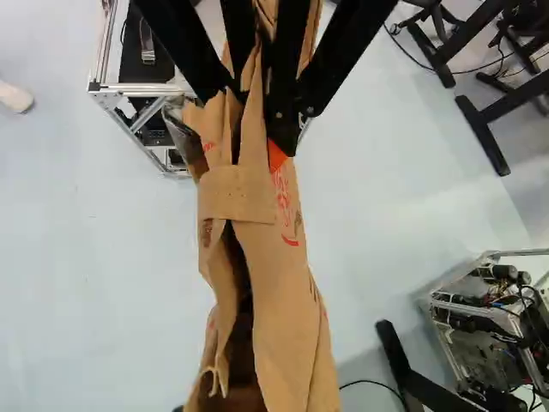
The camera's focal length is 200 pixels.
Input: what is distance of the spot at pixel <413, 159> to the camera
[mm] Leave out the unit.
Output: 1207
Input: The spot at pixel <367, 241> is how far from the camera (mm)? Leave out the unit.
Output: 1030
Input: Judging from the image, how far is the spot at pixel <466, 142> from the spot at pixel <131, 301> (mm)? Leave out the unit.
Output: 2055
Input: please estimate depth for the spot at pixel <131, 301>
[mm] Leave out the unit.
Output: 820
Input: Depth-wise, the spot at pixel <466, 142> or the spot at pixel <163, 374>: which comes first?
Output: spot at pixel <163, 374>
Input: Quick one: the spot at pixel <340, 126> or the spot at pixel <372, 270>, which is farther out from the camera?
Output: spot at pixel <340, 126>
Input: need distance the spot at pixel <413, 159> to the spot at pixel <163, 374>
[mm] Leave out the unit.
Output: 1618
